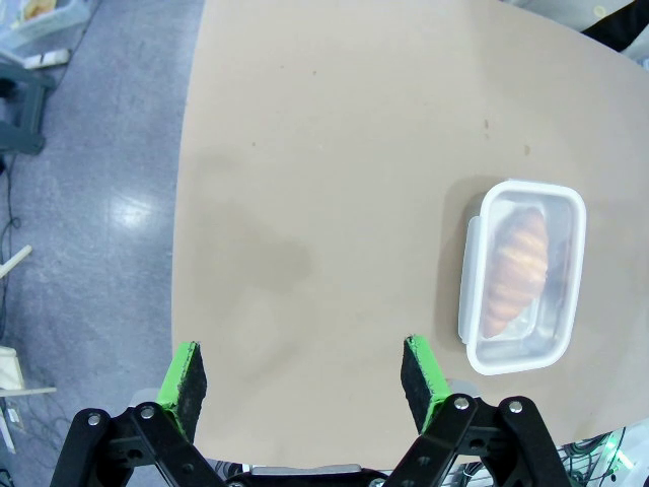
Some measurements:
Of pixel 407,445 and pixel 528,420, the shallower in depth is pixel 528,420.
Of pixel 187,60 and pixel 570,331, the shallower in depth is pixel 570,331.
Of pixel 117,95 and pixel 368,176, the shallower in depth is pixel 368,176.
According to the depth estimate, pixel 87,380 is 50.6 inches from the camera.
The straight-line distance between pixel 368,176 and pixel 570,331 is 12.1 inches.
